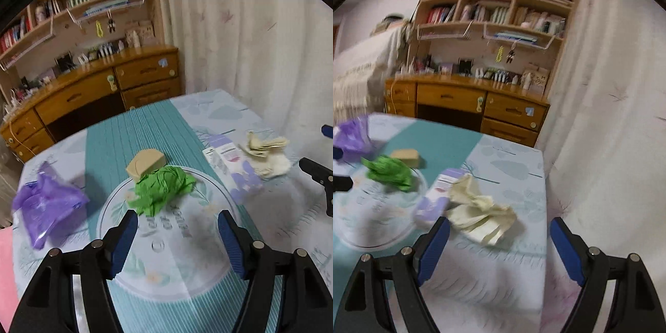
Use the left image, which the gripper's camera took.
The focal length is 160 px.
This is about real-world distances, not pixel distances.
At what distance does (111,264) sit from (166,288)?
0.131 m

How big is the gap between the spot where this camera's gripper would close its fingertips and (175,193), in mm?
75

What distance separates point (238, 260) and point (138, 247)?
5.95 inches

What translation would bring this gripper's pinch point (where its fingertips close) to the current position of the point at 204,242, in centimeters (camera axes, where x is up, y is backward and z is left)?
(-5.6, -5.0, -4.0)

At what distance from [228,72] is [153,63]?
1.421ft

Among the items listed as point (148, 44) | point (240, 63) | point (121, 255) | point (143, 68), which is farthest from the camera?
point (148, 44)

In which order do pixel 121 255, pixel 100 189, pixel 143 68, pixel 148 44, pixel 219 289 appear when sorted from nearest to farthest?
pixel 121 255 < pixel 219 289 < pixel 100 189 < pixel 143 68 < pixel 148 44

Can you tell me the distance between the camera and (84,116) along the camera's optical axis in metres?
0.769

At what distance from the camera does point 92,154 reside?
30.3cm

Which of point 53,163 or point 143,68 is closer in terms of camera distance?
point 53,163

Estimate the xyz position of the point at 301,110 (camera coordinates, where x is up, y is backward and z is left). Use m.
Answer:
(0.129, -0.235, -0.294)

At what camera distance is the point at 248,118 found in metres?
0.320

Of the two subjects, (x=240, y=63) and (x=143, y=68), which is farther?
(x=143, y=68)

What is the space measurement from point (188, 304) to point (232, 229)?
0.439ft

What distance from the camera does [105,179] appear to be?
26.1 centimetres

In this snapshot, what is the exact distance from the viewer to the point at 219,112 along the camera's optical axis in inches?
13.40

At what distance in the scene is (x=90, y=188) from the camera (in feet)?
0.826

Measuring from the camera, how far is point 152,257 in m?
0.175

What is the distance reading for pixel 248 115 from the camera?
12.87 inches

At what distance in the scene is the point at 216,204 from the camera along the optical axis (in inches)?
8.24

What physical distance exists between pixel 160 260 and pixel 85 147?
0.280m

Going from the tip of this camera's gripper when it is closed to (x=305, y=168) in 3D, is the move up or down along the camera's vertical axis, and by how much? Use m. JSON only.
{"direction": "up", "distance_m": 0.041}

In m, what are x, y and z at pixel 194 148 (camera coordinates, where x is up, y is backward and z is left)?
(0.032, -0.278, -0.050)

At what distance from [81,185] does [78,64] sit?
1087 millimetres

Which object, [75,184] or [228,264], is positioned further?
[75,184]

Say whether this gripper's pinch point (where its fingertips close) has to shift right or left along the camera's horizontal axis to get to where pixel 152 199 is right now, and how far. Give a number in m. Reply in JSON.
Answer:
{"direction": "left", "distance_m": 0.023}

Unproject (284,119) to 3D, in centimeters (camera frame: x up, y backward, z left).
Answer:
(12.2, -29.7, -28.7)
